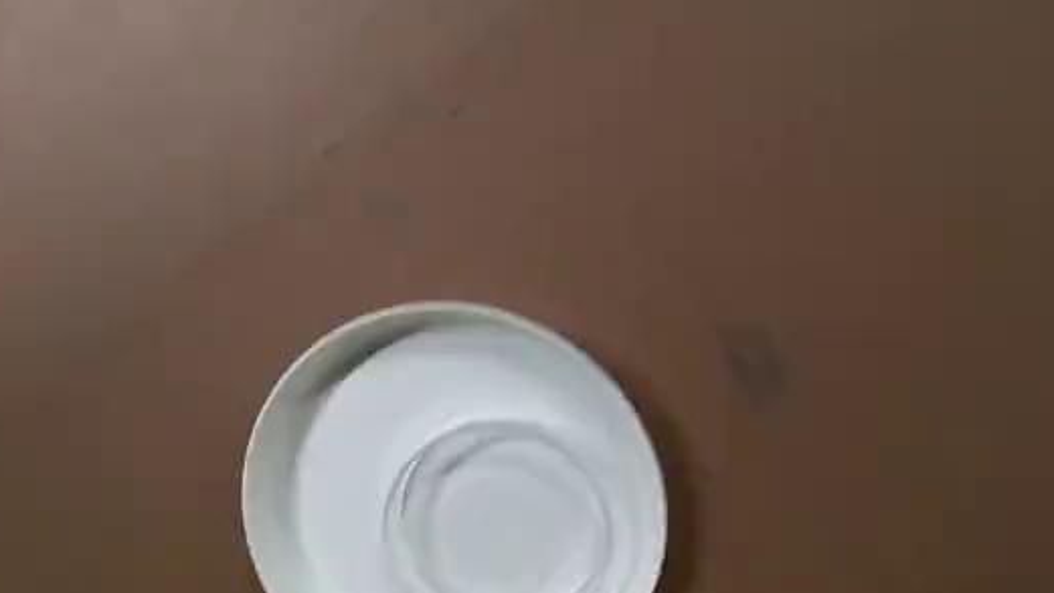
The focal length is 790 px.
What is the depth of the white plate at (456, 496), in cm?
34.7
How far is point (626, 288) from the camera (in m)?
0.33
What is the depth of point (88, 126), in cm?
34.0
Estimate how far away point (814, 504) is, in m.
0.33
